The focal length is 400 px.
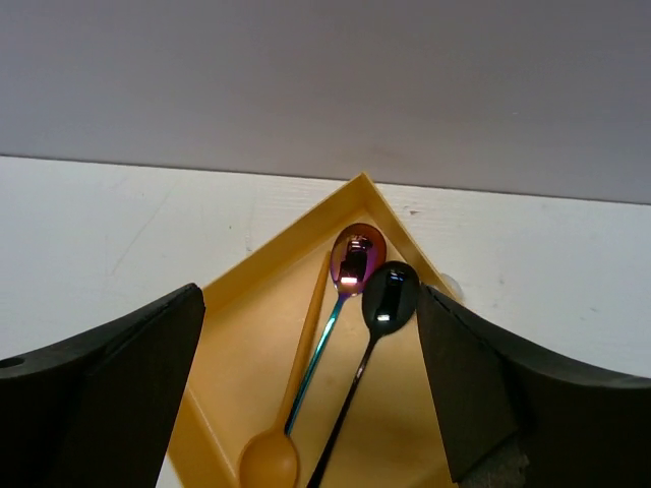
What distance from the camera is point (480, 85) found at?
0.661 feet

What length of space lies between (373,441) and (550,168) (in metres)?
0.220

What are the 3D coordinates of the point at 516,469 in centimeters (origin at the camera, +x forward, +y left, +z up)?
(7.4, -3.6, -4.1)

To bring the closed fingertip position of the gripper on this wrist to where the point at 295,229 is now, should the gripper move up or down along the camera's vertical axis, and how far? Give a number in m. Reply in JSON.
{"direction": "up", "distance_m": 0.031}

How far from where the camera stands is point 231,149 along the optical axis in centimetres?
30.7

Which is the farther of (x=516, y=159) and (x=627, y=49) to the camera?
(x=516, y=159)

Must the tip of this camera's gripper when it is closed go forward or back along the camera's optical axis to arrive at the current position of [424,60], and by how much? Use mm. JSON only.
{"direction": "forward", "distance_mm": 41}

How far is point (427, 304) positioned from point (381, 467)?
0.182 metres

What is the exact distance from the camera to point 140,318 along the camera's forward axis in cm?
10.6

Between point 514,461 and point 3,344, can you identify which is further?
point 3,344

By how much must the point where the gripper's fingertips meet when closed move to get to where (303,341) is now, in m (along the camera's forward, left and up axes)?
(0.145, 0.010, -0.051)

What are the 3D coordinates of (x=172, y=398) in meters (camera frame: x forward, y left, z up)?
(0.121, 0.047, -0.045)

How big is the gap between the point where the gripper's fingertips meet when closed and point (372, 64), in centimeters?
12.4

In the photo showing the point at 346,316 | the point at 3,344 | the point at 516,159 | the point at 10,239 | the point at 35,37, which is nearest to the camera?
the point at 35,37

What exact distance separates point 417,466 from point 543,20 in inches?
10.24

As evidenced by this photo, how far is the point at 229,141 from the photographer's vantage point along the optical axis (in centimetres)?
29.5

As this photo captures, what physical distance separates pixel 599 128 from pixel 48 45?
31.0 centimetres

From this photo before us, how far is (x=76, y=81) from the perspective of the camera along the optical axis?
251mm

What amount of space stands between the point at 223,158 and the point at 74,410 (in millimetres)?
271

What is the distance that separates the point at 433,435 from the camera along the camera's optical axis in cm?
26.7

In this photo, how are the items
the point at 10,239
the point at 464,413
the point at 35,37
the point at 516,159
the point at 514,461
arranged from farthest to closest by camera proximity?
the point at 10,239 > the point at 516,159 > the point at 35,37 > the point at 464,413 > the point at 514,461

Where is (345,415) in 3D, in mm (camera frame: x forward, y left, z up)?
(278, -14, -116)

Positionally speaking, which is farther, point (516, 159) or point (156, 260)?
point (156, 260)

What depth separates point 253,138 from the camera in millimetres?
287

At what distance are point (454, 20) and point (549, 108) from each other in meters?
0.080

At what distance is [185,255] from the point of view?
1.084 ft

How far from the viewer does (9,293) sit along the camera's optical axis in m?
0.344
